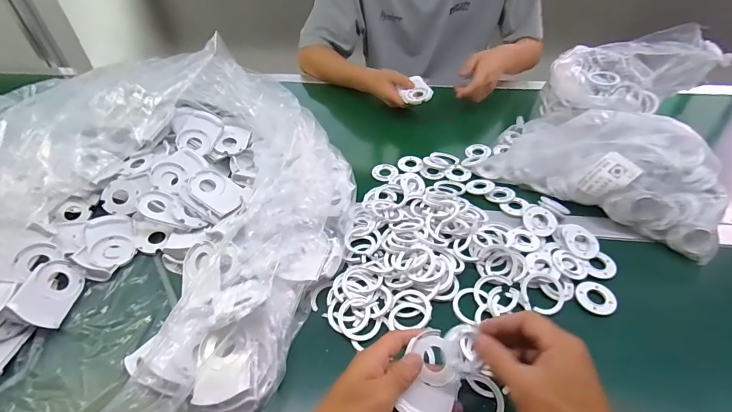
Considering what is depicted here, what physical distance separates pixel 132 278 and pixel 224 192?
16.7cm

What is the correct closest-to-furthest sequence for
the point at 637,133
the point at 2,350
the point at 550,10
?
the point at 2,350 < the point at 637,133 < the point at 550,10

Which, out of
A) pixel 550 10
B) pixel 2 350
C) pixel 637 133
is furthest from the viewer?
pixel 550 10

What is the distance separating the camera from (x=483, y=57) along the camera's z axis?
29.86 inches

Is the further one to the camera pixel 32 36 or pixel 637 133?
pixel 32 36

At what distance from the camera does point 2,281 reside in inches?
18.35

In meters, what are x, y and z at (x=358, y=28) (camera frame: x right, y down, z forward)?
(-0.018, -0.423, 0.901)

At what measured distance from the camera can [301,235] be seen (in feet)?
1.58

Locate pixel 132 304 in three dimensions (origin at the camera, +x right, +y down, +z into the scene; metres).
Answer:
(-0.301, 0.127, 0.491)

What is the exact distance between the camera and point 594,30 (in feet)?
7.10

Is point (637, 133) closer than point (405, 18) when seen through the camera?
Yes

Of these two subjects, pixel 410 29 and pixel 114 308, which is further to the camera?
pixel 410 29

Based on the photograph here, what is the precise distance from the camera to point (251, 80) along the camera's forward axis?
2.222 ft

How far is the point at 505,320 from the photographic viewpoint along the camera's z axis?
348 mm

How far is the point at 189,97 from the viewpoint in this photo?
689 mm

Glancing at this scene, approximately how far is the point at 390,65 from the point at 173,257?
704 millimetres

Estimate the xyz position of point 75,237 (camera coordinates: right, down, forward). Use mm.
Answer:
(-414, 44, 540)

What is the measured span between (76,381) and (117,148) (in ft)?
1.23

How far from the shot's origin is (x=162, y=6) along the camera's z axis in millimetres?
1844

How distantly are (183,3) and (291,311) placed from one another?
6.531 feet

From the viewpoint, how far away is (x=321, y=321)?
1.504 ft

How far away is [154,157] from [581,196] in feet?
2.21

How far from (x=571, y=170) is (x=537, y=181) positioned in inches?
2.01
